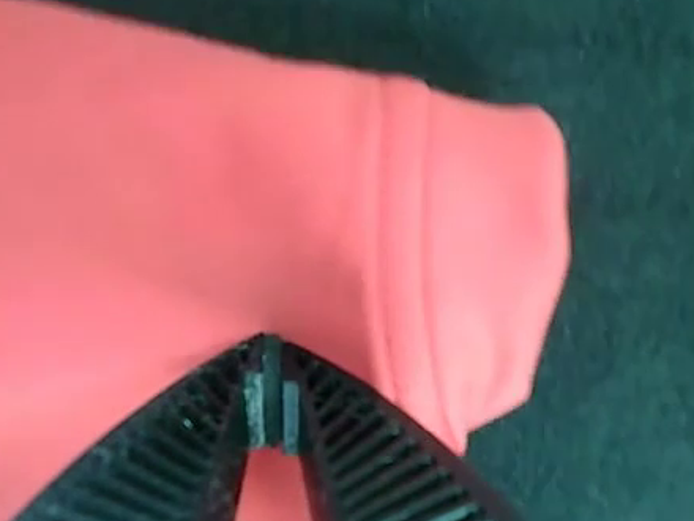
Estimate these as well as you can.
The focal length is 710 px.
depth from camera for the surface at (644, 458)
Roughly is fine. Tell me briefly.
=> Around 16 cm.
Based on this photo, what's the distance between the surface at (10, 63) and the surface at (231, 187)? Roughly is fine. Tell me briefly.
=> About 5 cm, straight-line.
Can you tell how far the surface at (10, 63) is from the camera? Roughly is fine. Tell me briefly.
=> 12 cm or so.
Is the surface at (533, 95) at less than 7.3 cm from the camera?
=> no
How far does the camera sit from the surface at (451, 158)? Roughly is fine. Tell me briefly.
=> Its depth is about 13 cm.
